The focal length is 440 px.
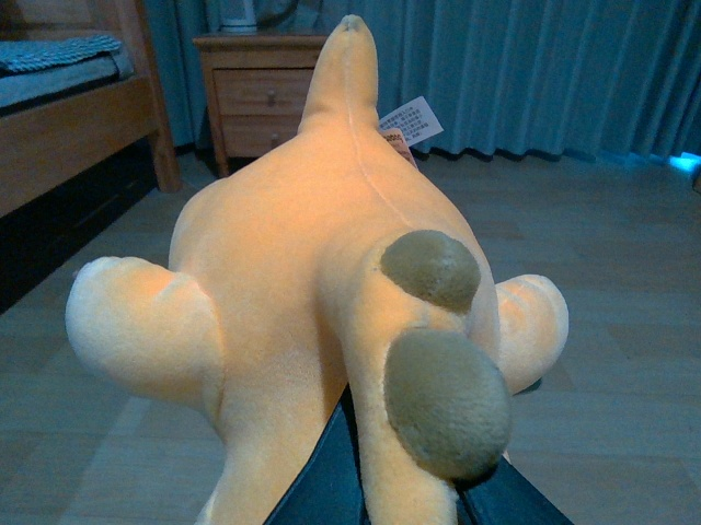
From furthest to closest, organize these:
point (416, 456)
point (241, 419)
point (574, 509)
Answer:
point (574, 509) > point (241, 419) > point (416, 456)

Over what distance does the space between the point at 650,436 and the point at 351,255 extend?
826 millimetres

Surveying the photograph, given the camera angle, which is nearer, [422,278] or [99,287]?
[422,278]

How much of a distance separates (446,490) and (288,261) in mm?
74

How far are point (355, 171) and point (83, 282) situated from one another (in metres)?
0.10

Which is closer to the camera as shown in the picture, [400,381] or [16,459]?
[400,381]

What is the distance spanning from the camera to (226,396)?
12.7 centimetres

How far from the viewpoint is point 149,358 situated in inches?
4.95

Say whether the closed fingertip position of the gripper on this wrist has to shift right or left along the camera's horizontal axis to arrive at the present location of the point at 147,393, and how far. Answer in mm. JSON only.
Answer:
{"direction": "left", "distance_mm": 69}

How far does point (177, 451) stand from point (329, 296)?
2.304 ft

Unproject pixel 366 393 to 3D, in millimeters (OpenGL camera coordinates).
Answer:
(2, -20, -67)

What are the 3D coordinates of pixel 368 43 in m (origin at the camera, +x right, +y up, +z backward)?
(0.008, 0.102, -0.197)

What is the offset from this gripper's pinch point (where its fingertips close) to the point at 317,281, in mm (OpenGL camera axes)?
(-16, 19, -9)

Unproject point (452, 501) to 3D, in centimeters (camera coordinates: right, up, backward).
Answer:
(1.4, -3.3, -6.1)

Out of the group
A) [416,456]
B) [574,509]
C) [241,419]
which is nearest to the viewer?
[416,456]

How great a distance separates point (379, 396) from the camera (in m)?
0.07

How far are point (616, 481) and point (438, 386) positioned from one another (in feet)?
2.45

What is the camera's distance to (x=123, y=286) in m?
0.14

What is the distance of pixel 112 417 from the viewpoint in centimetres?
74.4

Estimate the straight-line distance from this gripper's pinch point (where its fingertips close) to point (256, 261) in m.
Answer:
0.05

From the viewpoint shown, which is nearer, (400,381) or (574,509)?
(400,381)

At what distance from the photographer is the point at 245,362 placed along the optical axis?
0.12 m

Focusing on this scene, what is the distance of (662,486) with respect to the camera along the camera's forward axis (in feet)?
2.08

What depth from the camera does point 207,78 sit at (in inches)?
54.95

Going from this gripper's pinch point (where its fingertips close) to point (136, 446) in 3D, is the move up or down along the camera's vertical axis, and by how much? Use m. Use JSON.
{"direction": "down", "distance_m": 0.267}

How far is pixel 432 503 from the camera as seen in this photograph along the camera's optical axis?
0.194 ft

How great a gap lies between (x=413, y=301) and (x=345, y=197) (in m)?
0.07
